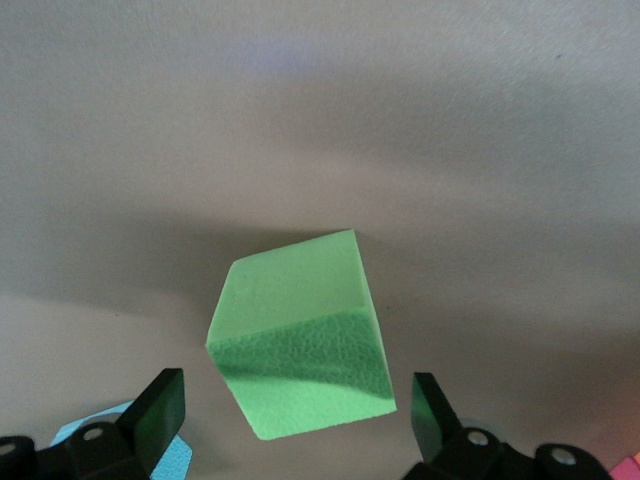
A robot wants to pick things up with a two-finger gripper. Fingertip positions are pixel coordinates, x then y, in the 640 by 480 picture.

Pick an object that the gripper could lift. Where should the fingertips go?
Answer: [[203, 314], [404, 341]]

